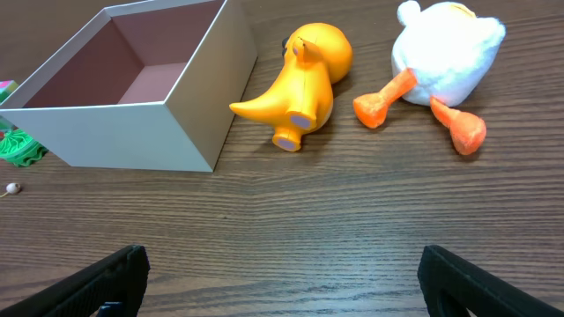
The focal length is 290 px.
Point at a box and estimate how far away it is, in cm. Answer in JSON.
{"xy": [152, 51], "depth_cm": 40.6}
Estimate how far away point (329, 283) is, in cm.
19.2
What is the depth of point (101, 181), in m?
0.30
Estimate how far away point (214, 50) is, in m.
0.27
